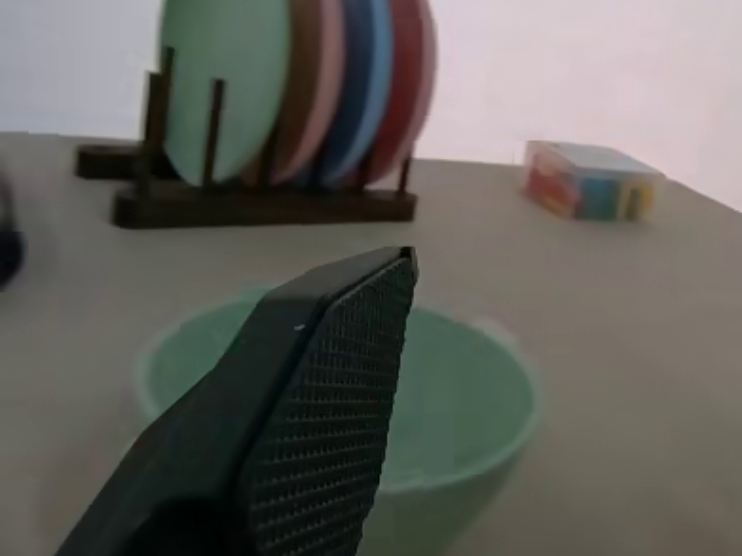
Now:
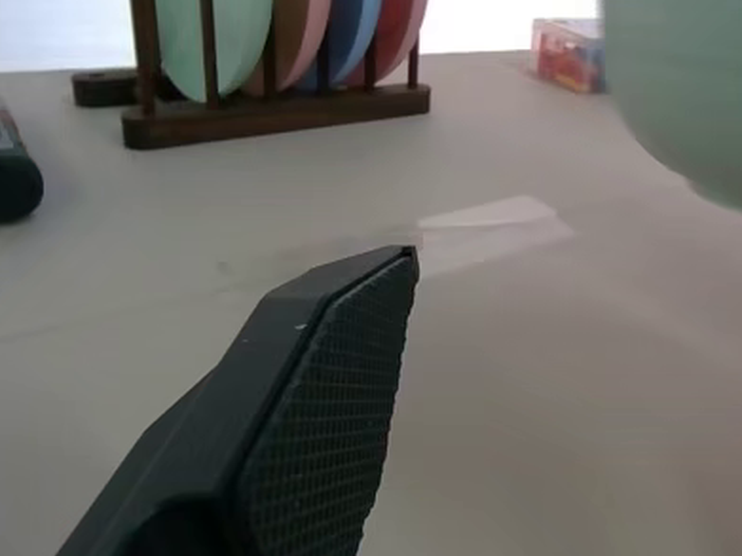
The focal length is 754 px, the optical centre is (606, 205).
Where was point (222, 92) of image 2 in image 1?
[217, 179]
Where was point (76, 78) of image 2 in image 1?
[81, 150]
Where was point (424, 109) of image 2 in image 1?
[408, 217]
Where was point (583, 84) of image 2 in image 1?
[567, 208]
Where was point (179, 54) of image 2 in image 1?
[182, 140]
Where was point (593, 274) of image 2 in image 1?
[542, 405]
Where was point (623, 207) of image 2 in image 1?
[584, 339]
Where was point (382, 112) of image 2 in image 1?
[368, 216]
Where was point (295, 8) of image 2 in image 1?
[300, 111]
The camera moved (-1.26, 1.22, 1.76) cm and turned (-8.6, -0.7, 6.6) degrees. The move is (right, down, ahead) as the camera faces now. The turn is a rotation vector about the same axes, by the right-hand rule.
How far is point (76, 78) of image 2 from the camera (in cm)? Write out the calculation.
Same point in image 1: (81, 150)
Lens distortion: too large to triangulate
Estimated depth: about 52.7 cm
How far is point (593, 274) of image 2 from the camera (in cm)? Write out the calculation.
Same point in image 1: (542, 405)
Lens distortion: small
With the camera's turn undone = (542, 405) rotated by (8.6, 0.7, -6.6) degrees = (569, 293)
Parallax in x = 569 - 593 = -24 px
Pixels from centre = 569 - 606 = -37 px
Depth = (focal length * move right - pixels from centre * move ahead) / parallax = (754 * (-1.26) - (-37) * 1.76) / (-24) = (-950.04 - (-65.12)) / (-24) = -884.92 / (-24) = 36.9 cm
